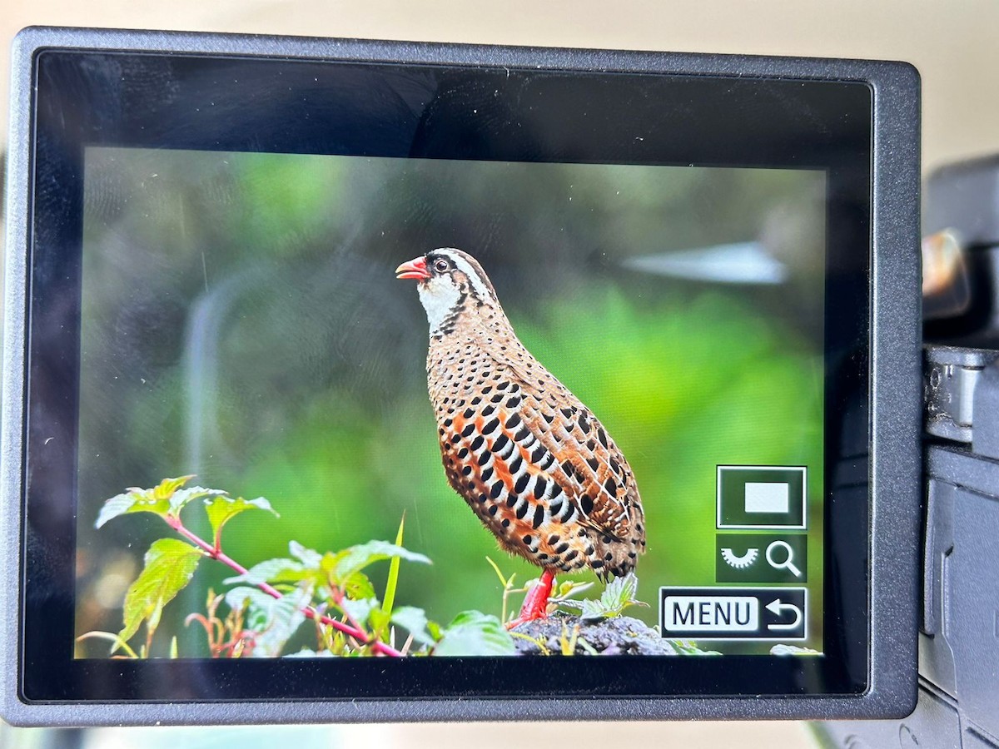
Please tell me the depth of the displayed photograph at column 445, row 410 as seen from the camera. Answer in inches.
3.0in.
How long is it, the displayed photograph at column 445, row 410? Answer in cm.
6.4cm.
